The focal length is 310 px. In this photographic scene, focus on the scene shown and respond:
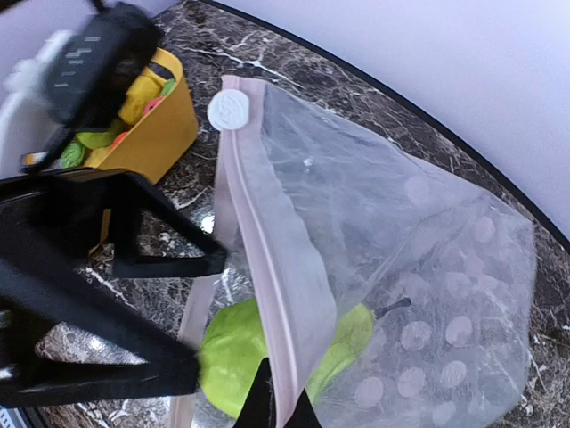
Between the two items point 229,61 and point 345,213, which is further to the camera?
point 229,61

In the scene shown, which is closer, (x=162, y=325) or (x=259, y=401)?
(x=259, y=401)

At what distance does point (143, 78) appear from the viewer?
396mm

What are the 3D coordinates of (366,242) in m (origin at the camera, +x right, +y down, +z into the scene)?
(0.099, 0.030, 0.325)

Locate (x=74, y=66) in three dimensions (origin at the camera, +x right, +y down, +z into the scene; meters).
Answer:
(-0.074, -0.054, 0.085)

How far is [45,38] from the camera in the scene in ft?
1.473

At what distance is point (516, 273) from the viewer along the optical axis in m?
0.307

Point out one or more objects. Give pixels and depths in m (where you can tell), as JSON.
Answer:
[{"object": "yellow basket", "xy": [167, 134], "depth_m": 0.342}, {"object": "green toy pear", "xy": [230, 359]}]

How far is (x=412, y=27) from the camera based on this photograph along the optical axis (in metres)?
0.326

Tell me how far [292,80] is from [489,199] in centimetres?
33.8

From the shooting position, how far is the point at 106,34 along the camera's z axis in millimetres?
84

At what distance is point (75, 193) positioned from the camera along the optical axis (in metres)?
0.117

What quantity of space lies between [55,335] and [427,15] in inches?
25.83

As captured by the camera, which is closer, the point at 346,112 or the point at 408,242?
the point at 408,242

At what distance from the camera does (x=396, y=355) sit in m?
0.284

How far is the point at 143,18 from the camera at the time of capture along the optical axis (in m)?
0.091

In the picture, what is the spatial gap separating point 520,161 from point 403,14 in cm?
25.7

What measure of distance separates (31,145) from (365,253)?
12.08 inches
